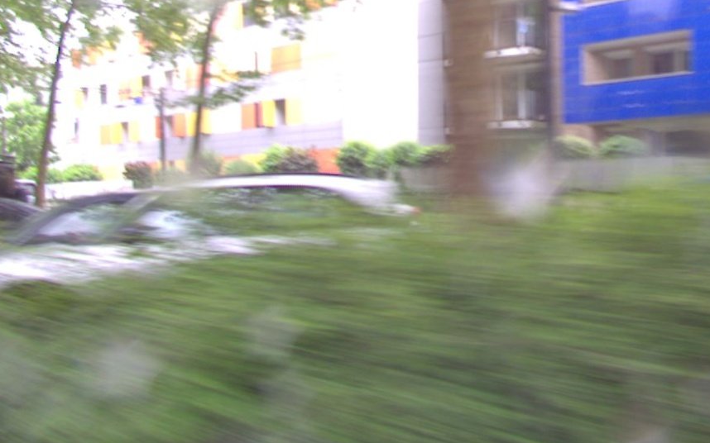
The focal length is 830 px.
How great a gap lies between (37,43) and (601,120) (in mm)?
25247

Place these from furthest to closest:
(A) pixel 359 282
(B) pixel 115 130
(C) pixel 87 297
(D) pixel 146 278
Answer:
(B) pixel 115 130, (C) pixel 87 297, (D) pixel 146 278, (A) pixel 359 282

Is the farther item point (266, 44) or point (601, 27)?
point (266, 44)

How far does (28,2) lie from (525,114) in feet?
68.7

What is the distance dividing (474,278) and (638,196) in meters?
2.40

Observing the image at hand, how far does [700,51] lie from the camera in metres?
25.3

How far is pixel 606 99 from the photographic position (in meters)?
28.0

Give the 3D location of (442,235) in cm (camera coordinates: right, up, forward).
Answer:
(40, -6, 367)

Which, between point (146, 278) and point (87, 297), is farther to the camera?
point (87, 297)

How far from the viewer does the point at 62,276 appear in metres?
5.48

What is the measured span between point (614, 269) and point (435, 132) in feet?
98.8

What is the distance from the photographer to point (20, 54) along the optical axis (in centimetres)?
4064

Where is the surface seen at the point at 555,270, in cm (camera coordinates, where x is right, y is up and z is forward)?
(107, -25, 431)

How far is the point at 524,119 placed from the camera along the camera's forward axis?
101 feet

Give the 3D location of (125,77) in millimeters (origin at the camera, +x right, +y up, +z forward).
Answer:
(-14972, 9394, 57039)

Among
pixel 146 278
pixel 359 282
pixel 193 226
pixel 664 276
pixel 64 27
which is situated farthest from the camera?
pixel 64 27

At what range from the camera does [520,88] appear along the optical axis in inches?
1292

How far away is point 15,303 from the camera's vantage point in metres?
6.68

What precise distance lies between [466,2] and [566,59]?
1002 inches

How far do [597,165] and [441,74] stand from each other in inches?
432

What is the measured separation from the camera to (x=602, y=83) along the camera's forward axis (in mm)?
28122

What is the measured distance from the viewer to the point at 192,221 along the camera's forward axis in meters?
5.42
